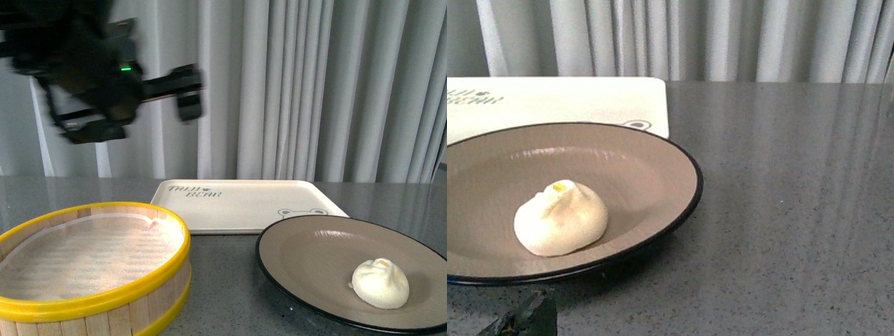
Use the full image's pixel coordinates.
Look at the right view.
Operator: At what distance from the camera does the dark grey speckled tabletop seen at (831, 265) appear? No need to be exact.
Robot: approx. 300 millimetres
Operator: Compute the depth of the point at (734, 268) in camera coordinates. No need to be exact.
Robot: approx. 299 millimetres
Operator: How much farther away does the point at (592, 8) sit than the point at (615, 222)? No need to be exact.
Robot: approx. 368 millimetres
Operator: Of the point at (564, 10) and the point at (537, 138), which has the smaller depth?
Robot: the point at (537, 138)
Operator: I want to know how far the point at (609, 53) is from the camera. No need to be exact.
Robot: approx. 719 millimetres
Operator: Say the depth of the point at (822, 292). No need to be exact.
Robot: approx. 276 millimetres
Operator: The dark grey speckled tabletop seen at (831, 265) and the point at (609, 53): distance? No need to be exact.
Robot: approx. 530 millimetres
